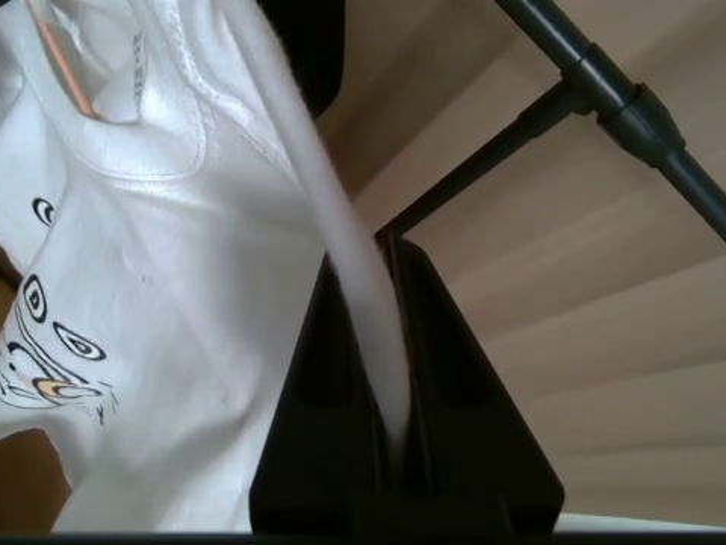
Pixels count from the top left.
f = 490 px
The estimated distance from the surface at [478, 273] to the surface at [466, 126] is 28 centimeters.
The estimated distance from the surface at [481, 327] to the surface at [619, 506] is 62 centimeters.
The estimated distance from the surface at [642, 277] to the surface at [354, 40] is 51 centimeters.
